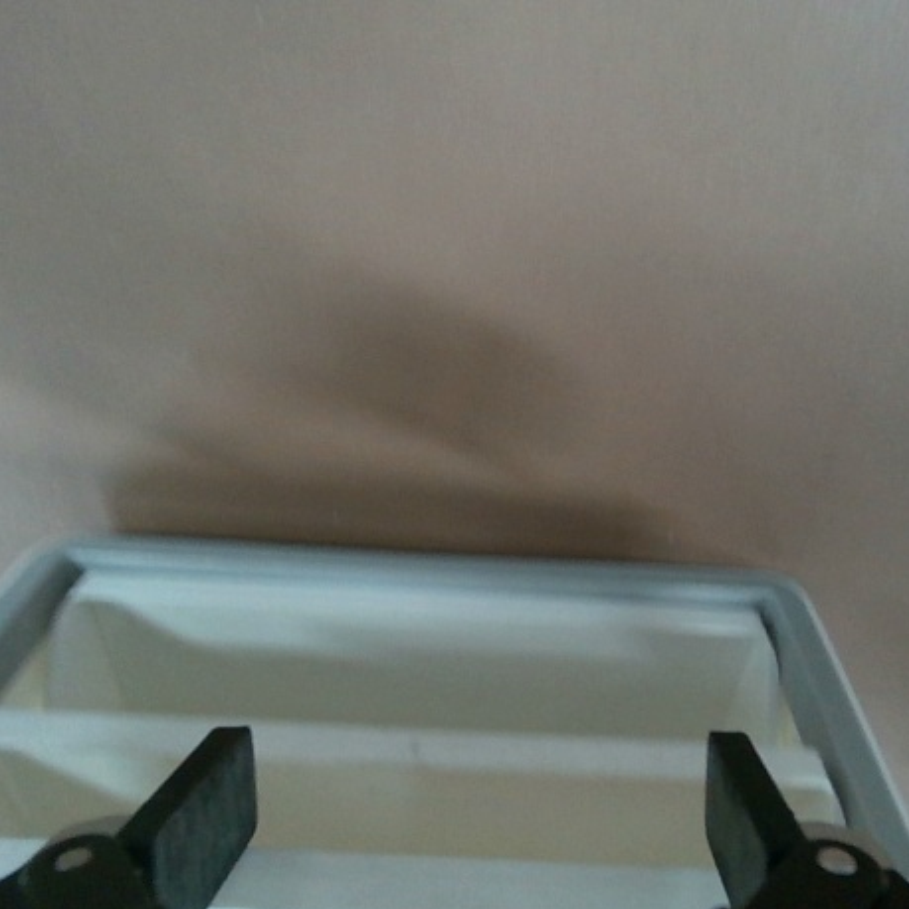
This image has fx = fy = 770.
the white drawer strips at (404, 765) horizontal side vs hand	Left.
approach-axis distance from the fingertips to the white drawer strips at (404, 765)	51 mm.
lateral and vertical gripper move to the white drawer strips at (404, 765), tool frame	25 mm to the left, then 22 mm down.
